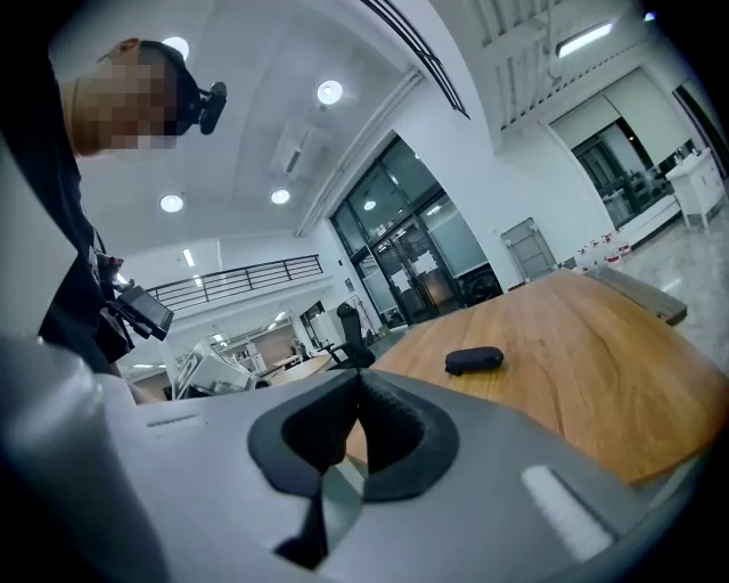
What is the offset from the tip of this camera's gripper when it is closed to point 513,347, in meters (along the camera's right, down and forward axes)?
(0.424, 0.118, 0.260)

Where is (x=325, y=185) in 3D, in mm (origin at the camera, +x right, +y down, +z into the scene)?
(-985, -2752, 4259)

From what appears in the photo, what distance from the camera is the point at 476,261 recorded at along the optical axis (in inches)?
123.20

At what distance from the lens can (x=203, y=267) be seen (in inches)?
144.94

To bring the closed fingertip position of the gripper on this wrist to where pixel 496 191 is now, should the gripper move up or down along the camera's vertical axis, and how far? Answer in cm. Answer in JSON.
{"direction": "up", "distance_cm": 164.2}

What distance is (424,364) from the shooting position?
0.593m

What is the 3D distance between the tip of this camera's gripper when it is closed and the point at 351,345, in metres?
1.856

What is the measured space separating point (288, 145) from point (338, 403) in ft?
15.313

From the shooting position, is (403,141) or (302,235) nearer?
(403,141)

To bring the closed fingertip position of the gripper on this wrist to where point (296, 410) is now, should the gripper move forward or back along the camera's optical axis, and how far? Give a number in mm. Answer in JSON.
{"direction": "back", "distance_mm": 48}

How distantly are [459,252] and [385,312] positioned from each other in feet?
8.855

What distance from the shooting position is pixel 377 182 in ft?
13.567

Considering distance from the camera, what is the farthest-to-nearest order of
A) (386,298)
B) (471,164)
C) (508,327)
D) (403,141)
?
(386,298)
(403,141)
(471,164)
(508,327)

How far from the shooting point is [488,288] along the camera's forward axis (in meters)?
2.725

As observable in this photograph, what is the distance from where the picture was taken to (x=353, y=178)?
164.37 inches

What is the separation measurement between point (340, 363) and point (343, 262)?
3572 mm

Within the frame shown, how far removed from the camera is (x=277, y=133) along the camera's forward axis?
289.0 centimetres

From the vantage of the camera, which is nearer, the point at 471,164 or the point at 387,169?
the point at 471,164

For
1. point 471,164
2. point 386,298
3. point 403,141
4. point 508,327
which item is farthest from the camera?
point 386,298

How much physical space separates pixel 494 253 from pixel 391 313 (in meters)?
3.146

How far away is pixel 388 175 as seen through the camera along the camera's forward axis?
383.4 cm

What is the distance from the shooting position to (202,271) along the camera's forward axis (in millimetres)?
3630

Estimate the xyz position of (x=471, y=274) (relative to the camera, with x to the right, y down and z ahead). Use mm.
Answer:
(2307, -225, 3257)

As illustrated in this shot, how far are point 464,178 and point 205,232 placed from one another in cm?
627.6

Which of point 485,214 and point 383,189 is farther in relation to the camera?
point 383,189

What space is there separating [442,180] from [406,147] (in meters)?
1.412

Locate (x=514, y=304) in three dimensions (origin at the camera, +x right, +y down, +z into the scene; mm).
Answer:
(682, 85, 616)
